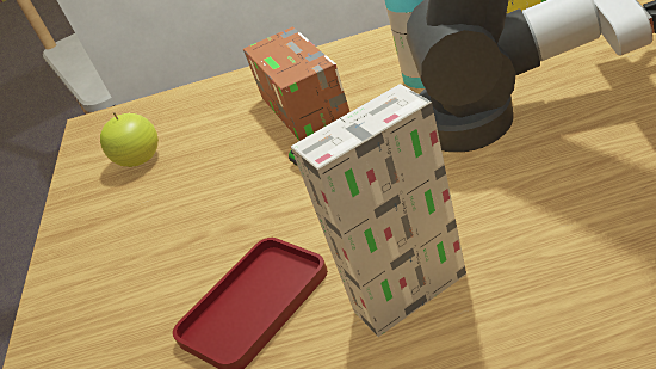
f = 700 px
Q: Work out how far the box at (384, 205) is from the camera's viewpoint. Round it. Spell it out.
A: fifty-two centimetres
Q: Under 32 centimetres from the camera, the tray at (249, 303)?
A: no
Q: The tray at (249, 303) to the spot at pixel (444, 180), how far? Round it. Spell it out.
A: twenty-two centimetres
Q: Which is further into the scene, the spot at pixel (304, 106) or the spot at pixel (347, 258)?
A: the spot at pixel (304, 106)
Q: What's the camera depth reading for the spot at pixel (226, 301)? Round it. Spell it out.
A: sixty-six centimetres
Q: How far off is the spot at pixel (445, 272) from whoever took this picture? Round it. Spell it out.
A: fifty-nine centimetres
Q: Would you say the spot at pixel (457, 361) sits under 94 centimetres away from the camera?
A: yes
